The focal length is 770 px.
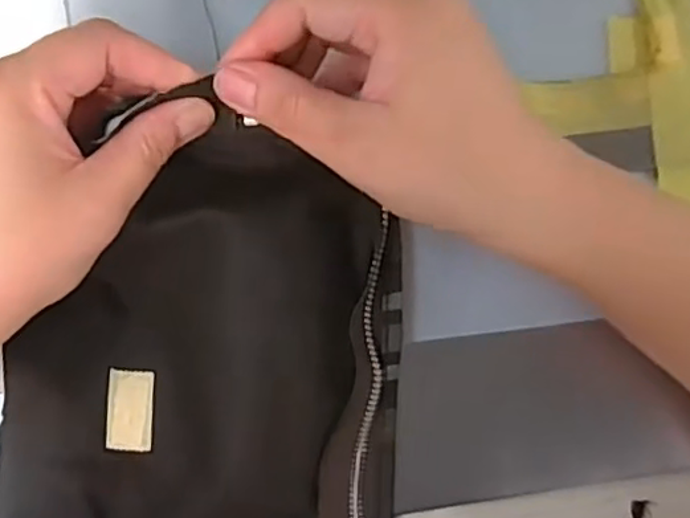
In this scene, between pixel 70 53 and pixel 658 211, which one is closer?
pixel 70 53

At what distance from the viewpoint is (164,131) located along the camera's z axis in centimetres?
25.6

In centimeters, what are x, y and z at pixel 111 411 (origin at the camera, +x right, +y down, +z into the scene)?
(-9.2, 6.0, 28.9)

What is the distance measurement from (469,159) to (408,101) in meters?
0.03

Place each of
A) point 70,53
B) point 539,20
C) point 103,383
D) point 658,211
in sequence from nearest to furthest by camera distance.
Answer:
1. point 70,53
2. point 658,211
3. point 103,383
4. point 539,20

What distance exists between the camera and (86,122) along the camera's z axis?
261mm

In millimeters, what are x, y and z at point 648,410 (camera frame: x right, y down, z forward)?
(139, 72, 386)

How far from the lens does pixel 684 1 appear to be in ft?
1.11

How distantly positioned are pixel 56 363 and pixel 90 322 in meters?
0.02

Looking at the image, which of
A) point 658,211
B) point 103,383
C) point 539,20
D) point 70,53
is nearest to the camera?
point 70,53

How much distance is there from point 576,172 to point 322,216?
0.08 m

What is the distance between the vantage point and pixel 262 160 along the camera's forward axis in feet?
0.93

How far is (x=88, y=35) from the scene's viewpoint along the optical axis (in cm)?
23.4

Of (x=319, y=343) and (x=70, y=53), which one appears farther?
(x=319, y=343)

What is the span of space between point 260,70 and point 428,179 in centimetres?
6.4

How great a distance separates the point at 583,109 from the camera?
33.0 centimetres

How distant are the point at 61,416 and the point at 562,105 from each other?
9.17 inches

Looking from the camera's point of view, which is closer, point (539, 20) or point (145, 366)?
point (145, 366)

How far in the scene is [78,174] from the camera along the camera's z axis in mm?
237

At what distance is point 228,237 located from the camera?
26.9 cm

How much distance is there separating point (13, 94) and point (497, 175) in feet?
0.49

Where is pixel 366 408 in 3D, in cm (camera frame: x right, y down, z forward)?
(0.6, 5.7, 29.5)

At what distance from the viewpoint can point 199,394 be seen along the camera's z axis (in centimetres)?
28.2
